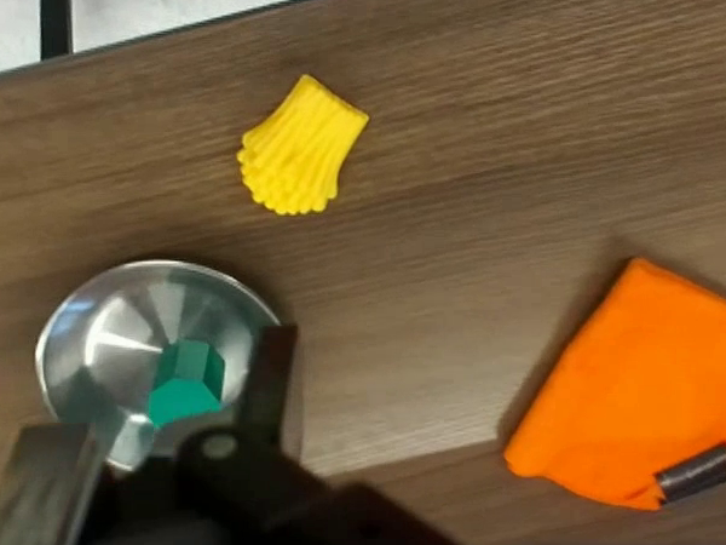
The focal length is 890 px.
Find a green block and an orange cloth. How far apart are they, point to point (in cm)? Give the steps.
Green block: at (189, 371), depth ~ 47.3 cm
Orange cloth: at (657, 393), depth ~ 53.8 cm
Difference in the image plane ~ 27.0 cm
Depth difference = 53.8 - 47.3 = 6.5 cm
Total distance = sqrt(difference in the image plane**2 + depth difference**2) = sqrt(27.0**2 + 6.5**2) = 27.8 cm
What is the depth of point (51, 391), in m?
0.492
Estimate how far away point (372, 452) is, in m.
0.550
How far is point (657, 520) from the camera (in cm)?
59.1
